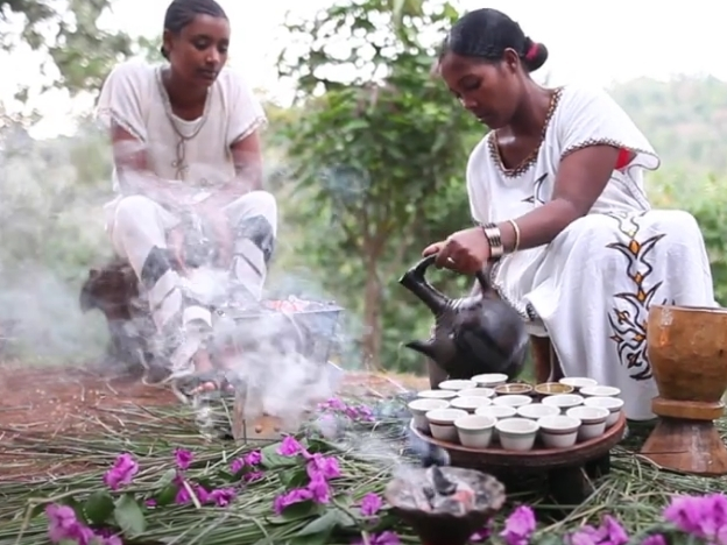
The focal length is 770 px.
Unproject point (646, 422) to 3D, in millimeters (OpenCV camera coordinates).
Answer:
(954, 506, 2509)

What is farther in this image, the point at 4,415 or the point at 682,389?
the point at 4,415

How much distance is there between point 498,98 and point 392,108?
2416mm

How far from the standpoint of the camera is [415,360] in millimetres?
6045

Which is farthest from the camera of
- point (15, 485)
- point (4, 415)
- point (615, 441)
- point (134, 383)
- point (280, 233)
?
point (280, 233)

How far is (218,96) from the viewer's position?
3.83 metres

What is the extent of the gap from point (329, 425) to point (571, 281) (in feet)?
3.01

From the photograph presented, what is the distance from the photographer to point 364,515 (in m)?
1.67

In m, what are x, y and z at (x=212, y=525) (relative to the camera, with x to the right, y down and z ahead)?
(-0.33, 0.56, 1.72)

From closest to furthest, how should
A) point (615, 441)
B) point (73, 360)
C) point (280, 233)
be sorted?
1. point (615, 441)
2. point (73, 360)
3. point (280, 233)

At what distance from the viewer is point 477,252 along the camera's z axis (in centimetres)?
240

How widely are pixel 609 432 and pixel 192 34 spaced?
2533 millimetres

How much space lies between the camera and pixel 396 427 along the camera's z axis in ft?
8.81

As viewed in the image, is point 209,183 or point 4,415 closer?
point 4,415

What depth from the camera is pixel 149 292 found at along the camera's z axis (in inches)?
137

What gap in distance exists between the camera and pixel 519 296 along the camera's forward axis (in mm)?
2727

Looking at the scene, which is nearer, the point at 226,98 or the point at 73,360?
the point at 226,98

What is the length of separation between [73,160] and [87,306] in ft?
5.89

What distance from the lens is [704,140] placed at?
7897mm

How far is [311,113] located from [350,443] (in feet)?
10.6

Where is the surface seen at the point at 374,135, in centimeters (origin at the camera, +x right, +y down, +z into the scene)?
(8, -89, 506)

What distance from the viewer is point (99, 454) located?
2.53m

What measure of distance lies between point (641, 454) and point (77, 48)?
4.90 meters
